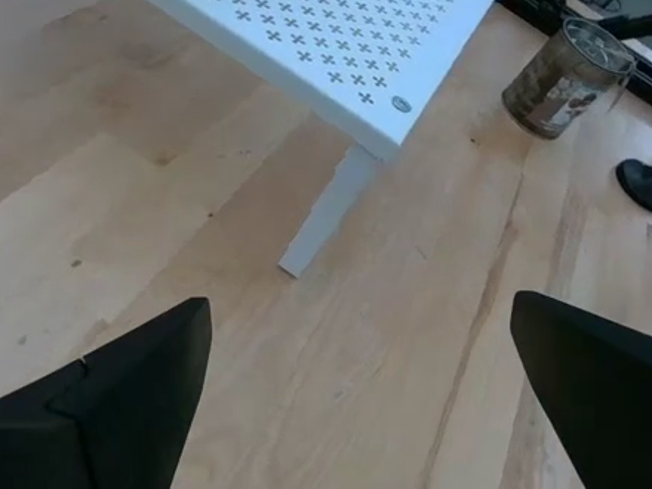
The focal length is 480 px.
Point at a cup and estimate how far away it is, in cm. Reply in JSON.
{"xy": [565, 77], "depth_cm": 44.4}
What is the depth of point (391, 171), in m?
0.387
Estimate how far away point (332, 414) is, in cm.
26.4
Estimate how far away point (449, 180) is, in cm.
40.6
